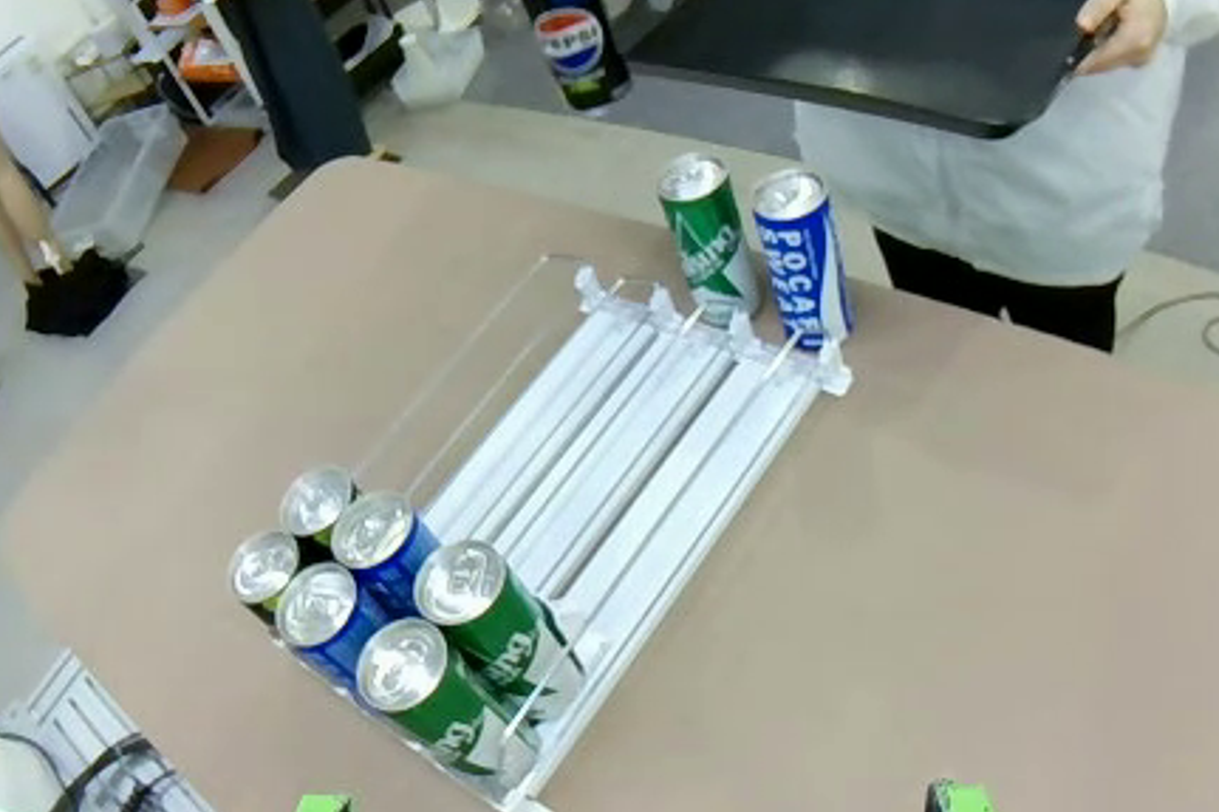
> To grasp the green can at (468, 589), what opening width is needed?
0.048m
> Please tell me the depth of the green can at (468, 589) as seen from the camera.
0.522m
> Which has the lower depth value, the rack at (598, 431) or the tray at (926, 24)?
the tray
